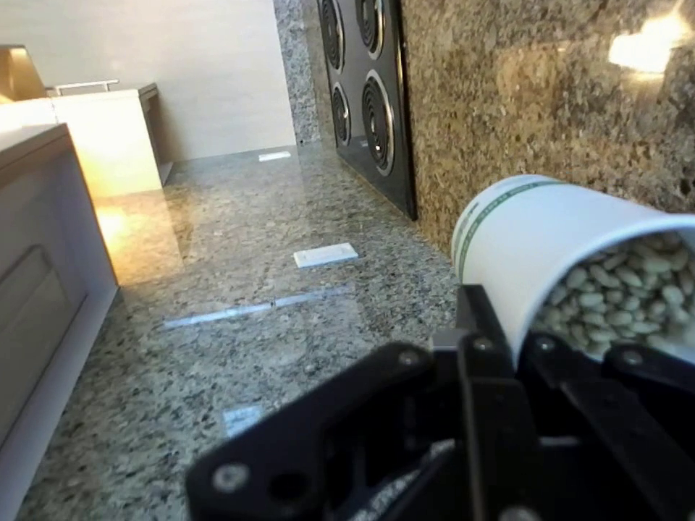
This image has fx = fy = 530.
Tell me the distance from the viewpoint to the spot at <274, 143>.
A: 3.24 m
B: 1.88 m
C: 0.63 m
D: 1.09 m

B: 1.88 m

How far would I have to move to get from the spot at <685, 163> to the spot at <212, 145> in a straight line?
A: 1.00 m
B: 1.65 m

B: 1.65 m

How distant is the spot at <205, 201> from the spot at <274, 143>?
A: 0.60 m
B: 1.10 m

A: 0.60 m

So how far away from us is the spot at <49, 307> in this picture?
A: 1.37 m
B: 0.40 m
C: 0.22 m
D: 0.74 m

D: 0.74 m

i need the depth for the spot at <541, 463>
A: 0.14 m
B: 0.08 m
C: 0.23 m

B: 0.08 m

Quick check: how far is the spot at <145, 143> from the spot at <541, 463>?
A: 0.33 m
B: 0.72 m
C: 1.58 m

C: 1.58 m

Find the depth of the spot at <145, 143>.
A: 1.05 m
B: 1.50 m
C: 0.74 m

B: 1.50 m

